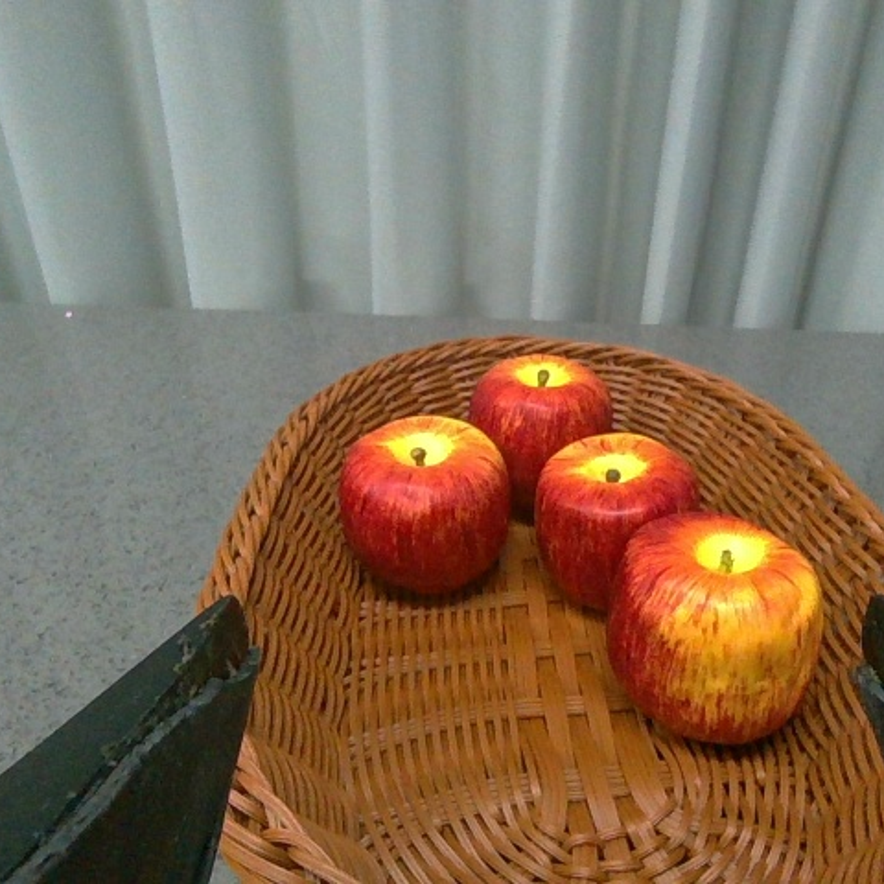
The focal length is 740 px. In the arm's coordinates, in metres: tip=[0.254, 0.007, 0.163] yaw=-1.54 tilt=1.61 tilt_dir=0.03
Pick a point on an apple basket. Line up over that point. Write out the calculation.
Apple basket: pixel (459, 737)
Where the gripper would land: below the image
Offset right in the image ≈ -0.011 m
Offset up in the image ≈ 0.093 m
Image right, in the arm's axes = (cos(yaw), sin(yaw)) = (cos(-1.54), sin(-1.54)) = (0.031, -1.000)
Image up, in the arm's axes = (-sin(yaw), cos(yaw)) = (1.000, 0.031)
Move = offset right × image right + offset up × image up = -0.011 × (0.031, -1.000) + 0.093 × (1.000, 0.031) = (0.093, 0.014) m
New position = tip + move = (0.254, 0.007) + (0.093, 0.014) = (0.347, 0.021) m
Distance to move = √(0.093² + 0.014²) = 0.094 m
Lined up before moving (within 0.02 m)? 0.094 ≥ 0.02, so no
